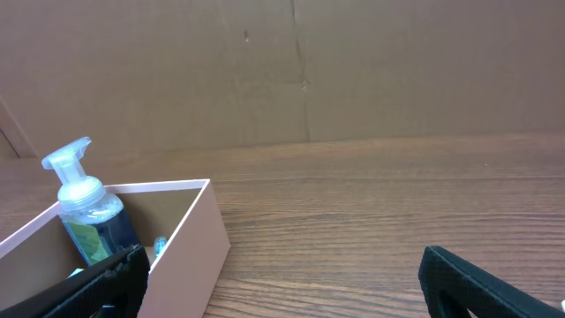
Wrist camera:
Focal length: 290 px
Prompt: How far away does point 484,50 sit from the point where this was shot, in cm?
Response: around 49.2 centimeters

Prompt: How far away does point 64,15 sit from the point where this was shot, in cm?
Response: around 61.1 centimeters

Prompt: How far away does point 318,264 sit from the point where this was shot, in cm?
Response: around 32.8 centimeters

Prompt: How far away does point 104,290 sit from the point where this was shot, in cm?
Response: around 7.5 centimeters

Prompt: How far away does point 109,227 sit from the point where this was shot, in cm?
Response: around 31.1 centimeters

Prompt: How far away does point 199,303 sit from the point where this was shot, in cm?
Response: around 28.3 centimeters

